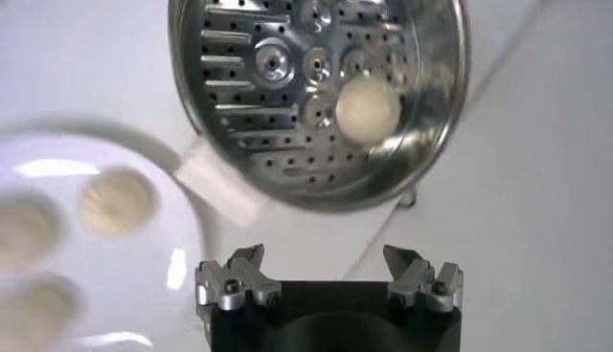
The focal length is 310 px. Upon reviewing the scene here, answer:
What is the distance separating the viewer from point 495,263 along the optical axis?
586 mm

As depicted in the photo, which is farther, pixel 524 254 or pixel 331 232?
pixel 524 254

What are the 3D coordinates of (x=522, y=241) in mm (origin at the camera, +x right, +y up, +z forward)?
(421, -127, 616)

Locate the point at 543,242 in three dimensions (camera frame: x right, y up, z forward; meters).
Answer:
(0.483, -0.135, 0.643)

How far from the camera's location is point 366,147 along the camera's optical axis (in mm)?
374

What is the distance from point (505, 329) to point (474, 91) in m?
0.467

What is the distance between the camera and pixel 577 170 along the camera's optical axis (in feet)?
2.130

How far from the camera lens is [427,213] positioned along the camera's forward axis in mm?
549

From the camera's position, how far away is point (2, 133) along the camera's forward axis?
36.8 centimetres

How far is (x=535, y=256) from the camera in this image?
25.05 inches

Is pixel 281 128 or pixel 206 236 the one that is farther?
pixel 206 236

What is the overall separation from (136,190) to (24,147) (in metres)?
0.131

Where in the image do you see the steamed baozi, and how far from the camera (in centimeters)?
(116, 201), 41.0 centimeters

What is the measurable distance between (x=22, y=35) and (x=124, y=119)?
13.8 centimetres

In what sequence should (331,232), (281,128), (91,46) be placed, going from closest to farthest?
(281,128) < (91,46) < (331,232)

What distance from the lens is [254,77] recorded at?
0.328 m

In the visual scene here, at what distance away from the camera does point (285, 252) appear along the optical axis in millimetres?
505

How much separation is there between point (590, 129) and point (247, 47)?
0.717m
